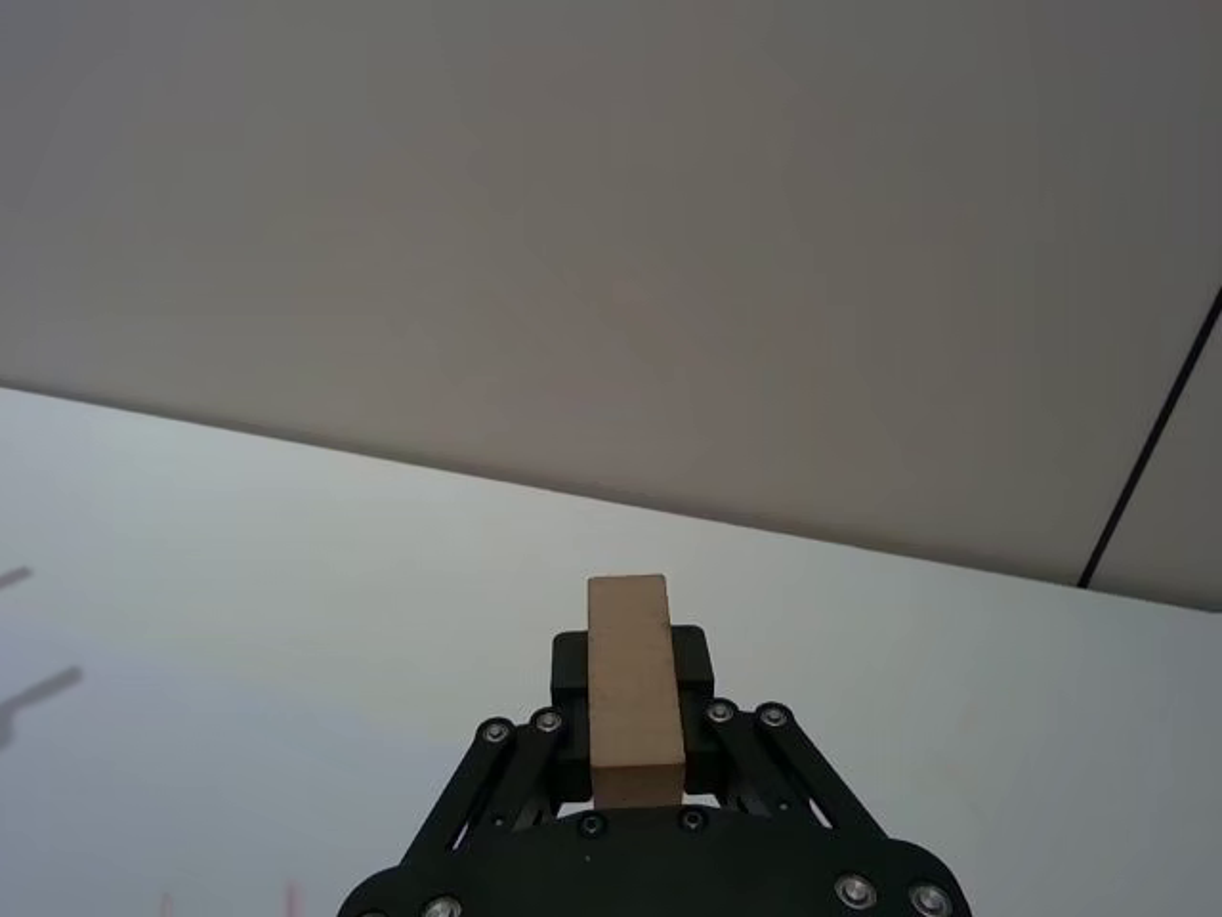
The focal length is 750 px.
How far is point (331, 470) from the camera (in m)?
0.450
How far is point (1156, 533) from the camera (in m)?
0.356
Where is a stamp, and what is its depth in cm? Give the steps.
Location: (634, 690)
Edges: (588, 693), (675, 689)
Size in the image = √((675 - 588)² + (693 - 689)²) = 87 px
True size ≈ 1.7 cm
Depth = focal length × true size / size in the image = 750 × 1.7 / 87 = 14.7 cm
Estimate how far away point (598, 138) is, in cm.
32.5
